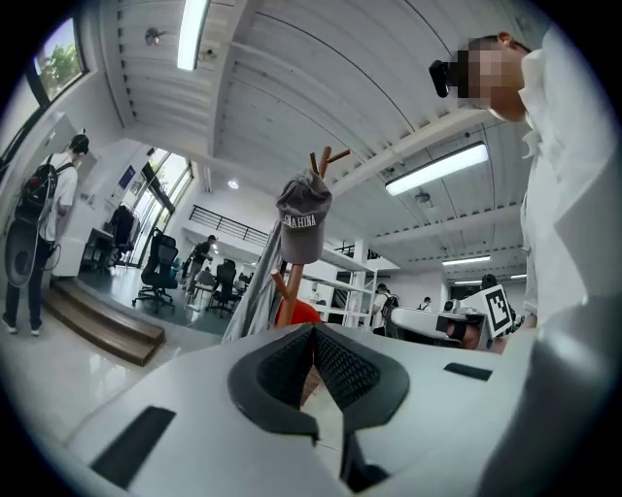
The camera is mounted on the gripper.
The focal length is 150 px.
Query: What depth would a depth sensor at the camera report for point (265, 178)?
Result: 224 centimetres
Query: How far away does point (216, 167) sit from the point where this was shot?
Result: 192 centimetres
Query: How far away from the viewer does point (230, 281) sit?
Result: 259 centimetres
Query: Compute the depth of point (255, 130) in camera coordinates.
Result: 152 centimetres
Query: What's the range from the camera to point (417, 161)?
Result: 146 centimetres
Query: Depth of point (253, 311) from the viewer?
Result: 37 centimetres
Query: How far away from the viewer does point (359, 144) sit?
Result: 149 centimetres
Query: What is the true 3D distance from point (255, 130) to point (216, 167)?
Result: 92 centimetres
